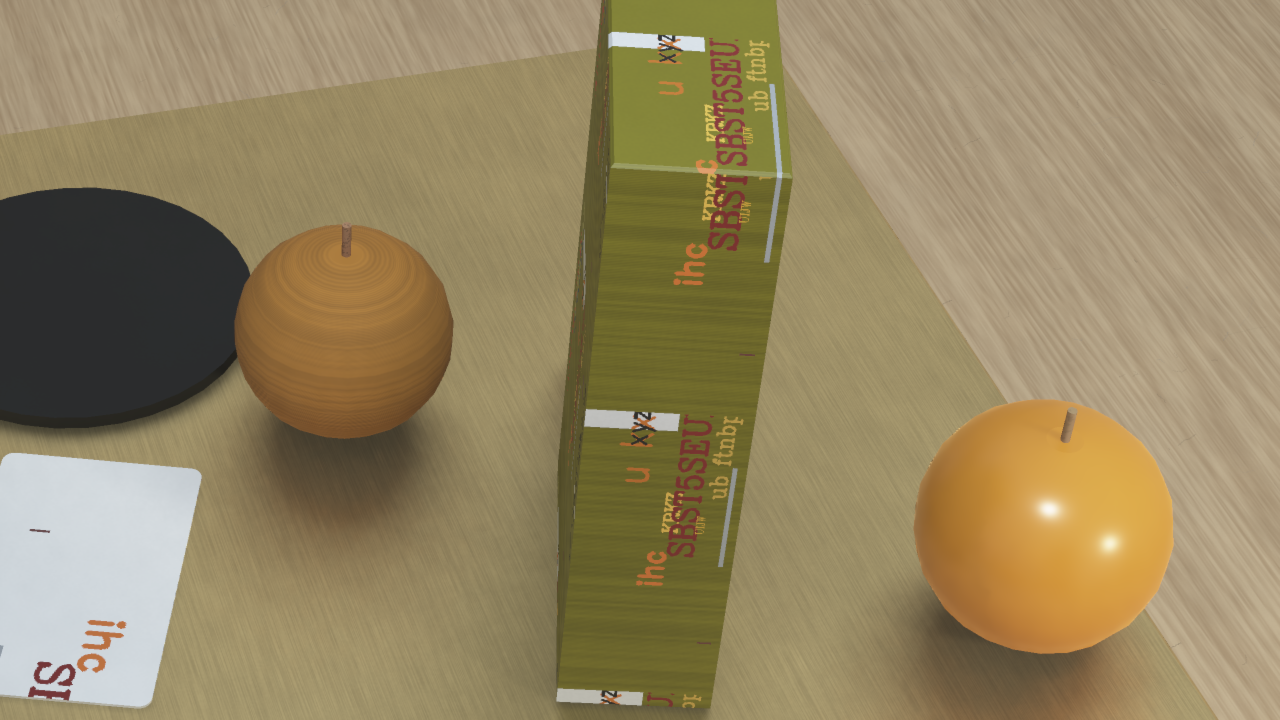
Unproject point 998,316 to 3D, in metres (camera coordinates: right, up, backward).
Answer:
(0.229, 0.028, -1.818)

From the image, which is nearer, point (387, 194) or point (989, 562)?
point (989, 562)

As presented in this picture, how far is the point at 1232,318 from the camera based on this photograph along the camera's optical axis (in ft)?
6.027

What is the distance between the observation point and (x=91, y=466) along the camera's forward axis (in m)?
0.771

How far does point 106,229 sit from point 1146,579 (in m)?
0.324

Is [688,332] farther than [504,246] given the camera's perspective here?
No

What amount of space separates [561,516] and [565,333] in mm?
95

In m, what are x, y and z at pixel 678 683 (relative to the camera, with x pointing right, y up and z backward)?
(0.010, -0.082, -0.719)

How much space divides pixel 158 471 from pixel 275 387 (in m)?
0.042

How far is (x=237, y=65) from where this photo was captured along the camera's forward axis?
76.67 inches

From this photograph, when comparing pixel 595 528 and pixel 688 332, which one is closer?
pixel 688 332

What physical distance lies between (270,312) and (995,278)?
1139 mm

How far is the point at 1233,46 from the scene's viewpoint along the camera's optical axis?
2.070 metres

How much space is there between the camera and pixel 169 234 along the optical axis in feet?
2.760

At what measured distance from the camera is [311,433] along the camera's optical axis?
2.589ft

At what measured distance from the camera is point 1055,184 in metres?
1.927

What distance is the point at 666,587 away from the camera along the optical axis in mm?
695
